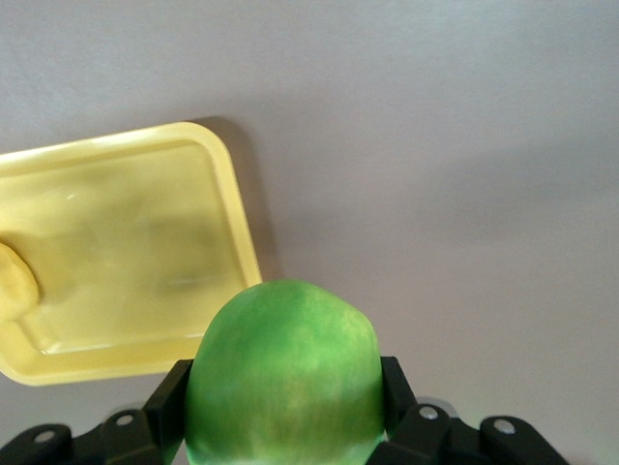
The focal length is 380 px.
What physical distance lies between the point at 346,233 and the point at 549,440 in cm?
41.7

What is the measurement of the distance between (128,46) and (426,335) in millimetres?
414

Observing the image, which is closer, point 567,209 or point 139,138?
point 139,138

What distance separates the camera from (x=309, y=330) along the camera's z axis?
0.128 m

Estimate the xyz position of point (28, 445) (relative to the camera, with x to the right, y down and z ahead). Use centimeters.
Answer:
(-7.4, 5.5, 9.7)

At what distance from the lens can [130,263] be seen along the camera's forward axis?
1.305 feet

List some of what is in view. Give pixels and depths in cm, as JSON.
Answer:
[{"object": "apple", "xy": [282, 372], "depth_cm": 11.7}]

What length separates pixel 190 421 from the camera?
0.124 meters

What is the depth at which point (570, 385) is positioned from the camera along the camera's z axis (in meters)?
0.457

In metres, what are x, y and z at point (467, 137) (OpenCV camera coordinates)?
(0.141, -0.087, 0.336)

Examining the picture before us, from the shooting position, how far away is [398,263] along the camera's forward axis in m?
0.392

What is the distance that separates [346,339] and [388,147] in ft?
0.807

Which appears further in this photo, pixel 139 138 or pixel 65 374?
pixel 65 374

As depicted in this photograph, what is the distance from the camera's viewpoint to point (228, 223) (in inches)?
14.60

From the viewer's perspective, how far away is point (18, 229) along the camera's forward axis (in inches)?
15.11

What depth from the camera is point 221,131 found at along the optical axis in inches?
13.38

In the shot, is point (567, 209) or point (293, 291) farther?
point (567, 209)

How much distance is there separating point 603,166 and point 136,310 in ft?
1.639
